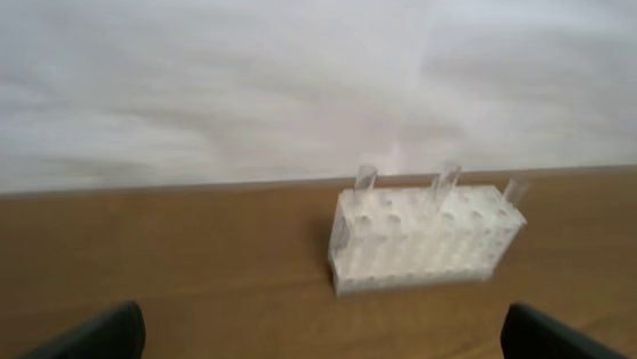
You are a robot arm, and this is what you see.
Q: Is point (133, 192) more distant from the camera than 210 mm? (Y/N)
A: Y
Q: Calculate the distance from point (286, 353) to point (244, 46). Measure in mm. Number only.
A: 308
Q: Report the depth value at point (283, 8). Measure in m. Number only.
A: 0.380
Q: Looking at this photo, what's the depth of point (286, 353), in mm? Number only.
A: 317
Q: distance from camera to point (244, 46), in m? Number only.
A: 0.394
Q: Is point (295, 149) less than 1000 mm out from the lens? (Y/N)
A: Y
